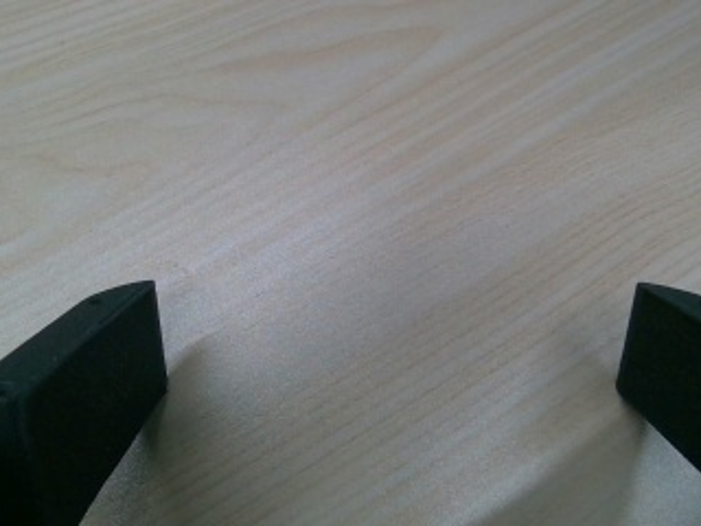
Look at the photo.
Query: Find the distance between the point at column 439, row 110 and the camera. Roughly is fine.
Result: Around 7 inches
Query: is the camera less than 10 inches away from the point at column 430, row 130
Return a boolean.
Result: True
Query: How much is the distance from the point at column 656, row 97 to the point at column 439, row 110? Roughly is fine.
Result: Around 3 inches
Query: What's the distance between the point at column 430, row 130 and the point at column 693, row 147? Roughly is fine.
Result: Around 3 inches
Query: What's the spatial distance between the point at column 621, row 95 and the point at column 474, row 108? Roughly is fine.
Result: Around 2 inches
